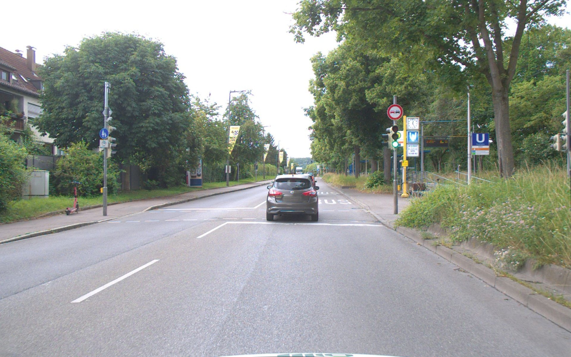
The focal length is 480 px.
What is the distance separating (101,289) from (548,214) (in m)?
6.51

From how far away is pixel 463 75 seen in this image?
12544mm

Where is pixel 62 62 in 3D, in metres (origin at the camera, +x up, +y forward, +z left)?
(6.49, 28.99, 13.78)

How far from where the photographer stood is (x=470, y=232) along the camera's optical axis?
363 inches

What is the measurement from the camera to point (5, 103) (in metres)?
34.9

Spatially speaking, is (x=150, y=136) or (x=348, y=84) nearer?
(x=150, y=136)

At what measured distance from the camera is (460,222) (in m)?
10.2

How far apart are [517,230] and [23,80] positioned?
43.0 metres

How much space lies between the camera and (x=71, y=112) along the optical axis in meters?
28.3

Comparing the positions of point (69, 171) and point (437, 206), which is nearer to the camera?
point (437, 206)

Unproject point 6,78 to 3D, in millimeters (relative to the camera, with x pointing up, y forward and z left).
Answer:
(7215, 37427, 22091)

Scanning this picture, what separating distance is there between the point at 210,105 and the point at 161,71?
18884 millimetres

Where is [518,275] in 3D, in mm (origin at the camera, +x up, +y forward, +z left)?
(-1310, 6626, -3151)

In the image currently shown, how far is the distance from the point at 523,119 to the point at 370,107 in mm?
20222

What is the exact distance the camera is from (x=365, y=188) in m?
37.6

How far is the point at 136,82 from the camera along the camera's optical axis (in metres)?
29.5

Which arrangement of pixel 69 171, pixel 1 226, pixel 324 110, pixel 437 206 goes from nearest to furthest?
pixel 437 206 → pixel 1 226 → pixel 69 171 → pixel 324 110

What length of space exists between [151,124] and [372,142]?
662 inches

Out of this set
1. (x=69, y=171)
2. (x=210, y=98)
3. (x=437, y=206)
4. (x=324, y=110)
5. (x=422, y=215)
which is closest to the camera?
(x=437, y=206)

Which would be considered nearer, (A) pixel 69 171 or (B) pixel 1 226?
(B) pixel 1 226

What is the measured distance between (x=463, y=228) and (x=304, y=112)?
40.4 m

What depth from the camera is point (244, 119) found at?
7572 centimetres

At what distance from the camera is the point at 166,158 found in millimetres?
35782
